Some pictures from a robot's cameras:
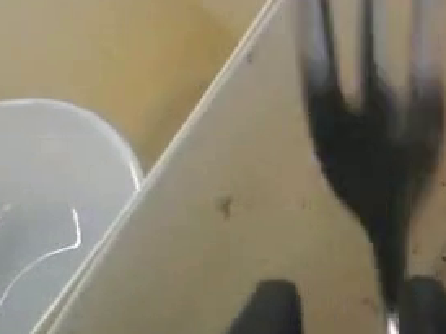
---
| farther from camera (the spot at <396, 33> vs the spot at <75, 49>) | the spot at <75, 49> |
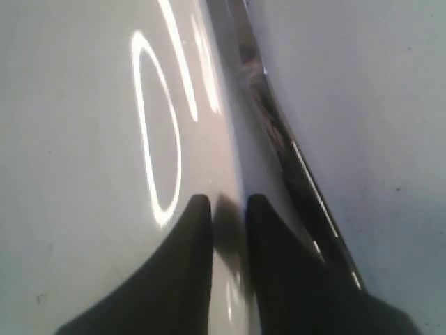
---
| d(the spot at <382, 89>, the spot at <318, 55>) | 2.6cm |
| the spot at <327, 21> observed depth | 12.7cm |
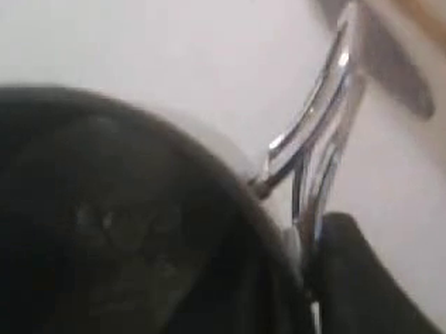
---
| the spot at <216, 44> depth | 32.1cm |
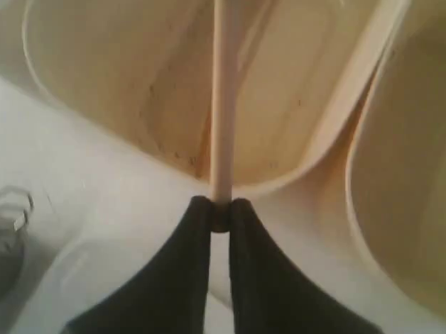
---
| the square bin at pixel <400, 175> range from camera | 28.5cm |
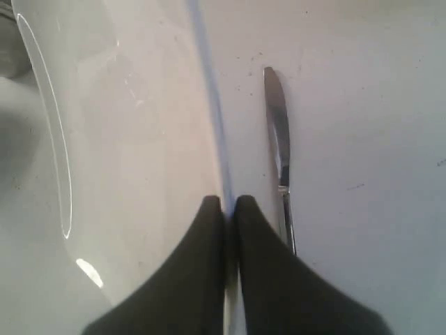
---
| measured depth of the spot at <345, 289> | 27.3cm |
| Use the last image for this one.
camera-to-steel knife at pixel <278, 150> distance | 30.1cm |
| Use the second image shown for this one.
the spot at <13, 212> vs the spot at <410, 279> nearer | the spot at <410, 279> |
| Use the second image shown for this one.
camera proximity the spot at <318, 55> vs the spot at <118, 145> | the spot at <318, 55> |
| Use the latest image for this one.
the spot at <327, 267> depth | 27.8cm |
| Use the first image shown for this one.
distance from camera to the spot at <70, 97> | 42.6cm |
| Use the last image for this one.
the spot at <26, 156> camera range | 36.0cm |
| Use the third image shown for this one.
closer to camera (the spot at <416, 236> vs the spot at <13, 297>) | the spot at <13, 297> |
